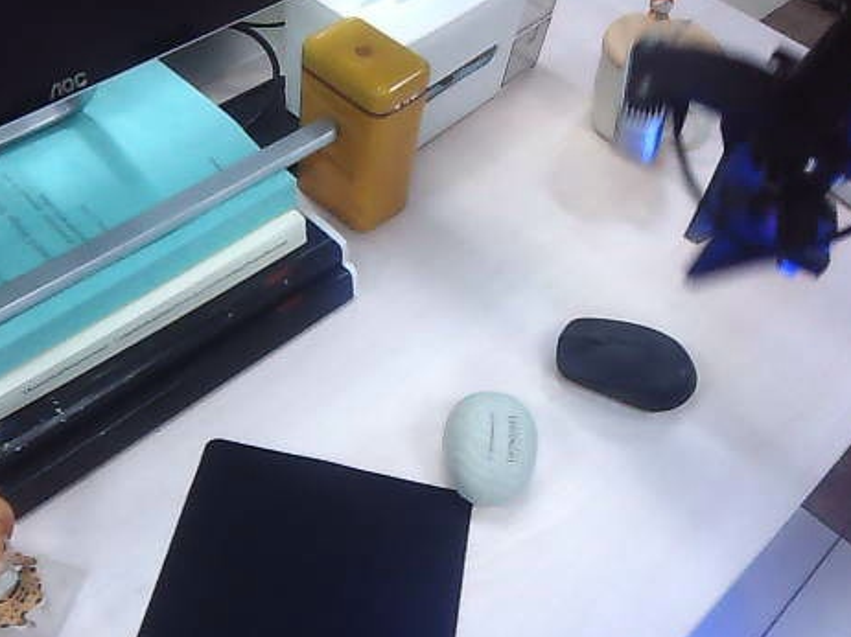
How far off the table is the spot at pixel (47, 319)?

It's 9.3 cm up.

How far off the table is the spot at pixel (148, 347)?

It's 4.7 cm up.

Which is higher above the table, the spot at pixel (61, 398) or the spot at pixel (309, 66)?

It's the spot at pixel (309, 66).

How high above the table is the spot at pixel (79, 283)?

Its height is 9.6 cm.

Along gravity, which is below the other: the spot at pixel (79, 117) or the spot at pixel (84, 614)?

The spot at pixel (84, 614) is lower.

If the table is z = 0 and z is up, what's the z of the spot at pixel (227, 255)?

It's 7.1 cm up.

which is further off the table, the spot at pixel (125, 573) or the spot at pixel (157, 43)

It's the spot at pixel (157, 43).

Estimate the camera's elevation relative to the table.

It's 48.9 cm up.

